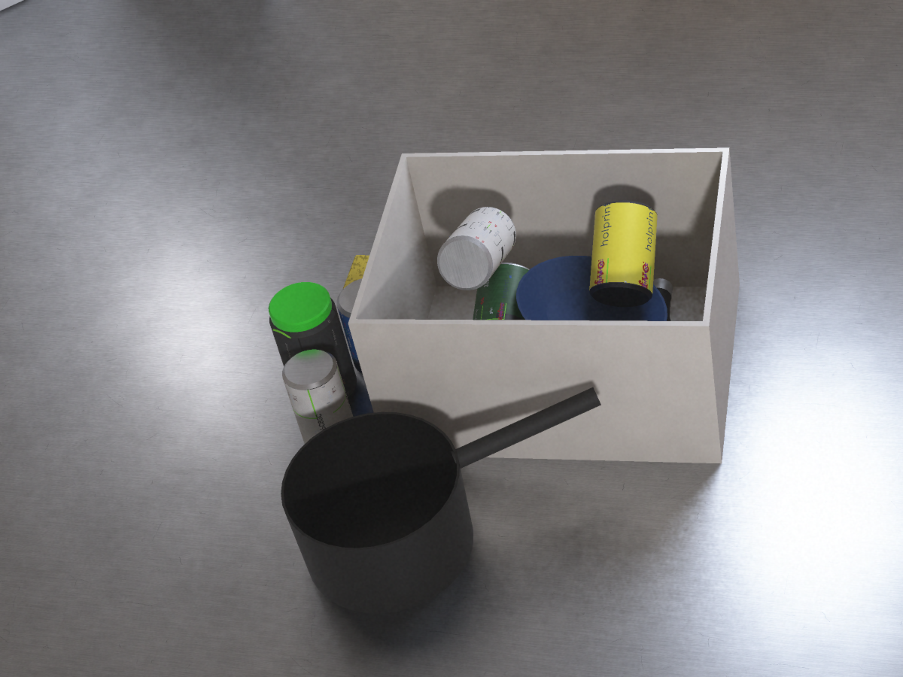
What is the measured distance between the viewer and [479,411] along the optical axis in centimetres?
203.4

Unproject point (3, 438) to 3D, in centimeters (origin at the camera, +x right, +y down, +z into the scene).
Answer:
(-57.1, 12.8, 225.2)

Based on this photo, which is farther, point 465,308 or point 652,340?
point 465,308

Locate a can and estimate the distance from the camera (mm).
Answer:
[476, 248], 2011 mm

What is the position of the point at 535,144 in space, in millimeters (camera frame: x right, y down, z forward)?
(119, -274, 2502)

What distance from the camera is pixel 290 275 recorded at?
2387 mm

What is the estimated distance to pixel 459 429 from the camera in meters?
2.063

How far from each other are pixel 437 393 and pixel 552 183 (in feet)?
1.040

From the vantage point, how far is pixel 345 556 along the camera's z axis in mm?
1882

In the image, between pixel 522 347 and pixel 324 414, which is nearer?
pixel 522 347

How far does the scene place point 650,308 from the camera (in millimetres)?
2097

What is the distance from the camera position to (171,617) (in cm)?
199.5

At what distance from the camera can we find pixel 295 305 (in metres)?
2.114

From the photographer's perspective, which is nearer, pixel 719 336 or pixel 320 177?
pixel 719 336

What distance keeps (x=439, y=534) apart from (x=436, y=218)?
0.490m

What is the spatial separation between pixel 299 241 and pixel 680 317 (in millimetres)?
559

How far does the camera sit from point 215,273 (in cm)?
241.7

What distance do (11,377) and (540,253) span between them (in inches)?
28.25
